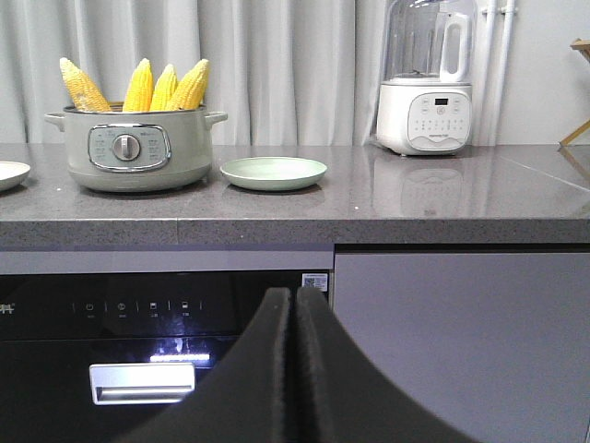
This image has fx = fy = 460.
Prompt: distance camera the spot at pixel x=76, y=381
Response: 72.5 cm.

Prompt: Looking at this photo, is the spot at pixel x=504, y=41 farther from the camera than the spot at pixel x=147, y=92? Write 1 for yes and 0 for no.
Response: 1

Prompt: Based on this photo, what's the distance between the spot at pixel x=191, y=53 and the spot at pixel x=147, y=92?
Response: 34.6 cm.

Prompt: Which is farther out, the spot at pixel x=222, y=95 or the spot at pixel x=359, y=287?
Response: The spot at pixel x=222, y=95.

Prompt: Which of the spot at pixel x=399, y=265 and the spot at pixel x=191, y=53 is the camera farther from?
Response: The spot at pixel x=191, y=53.

